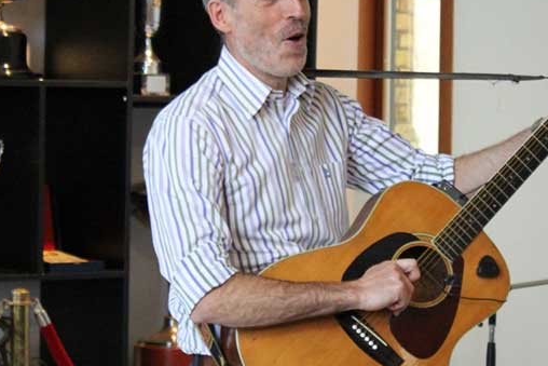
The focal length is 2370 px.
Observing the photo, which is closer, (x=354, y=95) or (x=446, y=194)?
(x=446, y=194)

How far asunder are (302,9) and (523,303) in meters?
4.27

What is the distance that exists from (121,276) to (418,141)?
244cm

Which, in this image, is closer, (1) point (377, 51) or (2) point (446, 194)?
(2) point (446, 194)

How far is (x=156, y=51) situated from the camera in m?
7.62

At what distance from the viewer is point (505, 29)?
8.70 meters

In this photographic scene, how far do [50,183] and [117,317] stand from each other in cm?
55

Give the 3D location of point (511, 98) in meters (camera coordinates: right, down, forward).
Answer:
(0.87, -0.31, 8.70)

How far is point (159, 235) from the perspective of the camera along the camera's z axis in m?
4.30

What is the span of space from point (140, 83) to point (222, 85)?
110 inches

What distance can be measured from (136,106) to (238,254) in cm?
304

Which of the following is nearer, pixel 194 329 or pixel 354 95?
pixel 194 329

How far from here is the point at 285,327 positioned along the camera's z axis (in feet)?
14.1

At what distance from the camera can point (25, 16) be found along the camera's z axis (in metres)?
7.37

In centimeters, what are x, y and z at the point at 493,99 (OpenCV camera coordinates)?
(81, -31, 879)

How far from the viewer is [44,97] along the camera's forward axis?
6.82 m

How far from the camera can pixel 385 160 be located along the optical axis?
15.8ft

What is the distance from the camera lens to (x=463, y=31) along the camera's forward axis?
890 cm

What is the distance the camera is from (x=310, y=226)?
175 inches

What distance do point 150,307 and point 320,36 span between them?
1.22 m

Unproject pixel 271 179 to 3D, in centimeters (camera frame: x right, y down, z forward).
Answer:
(0, -1, 437)
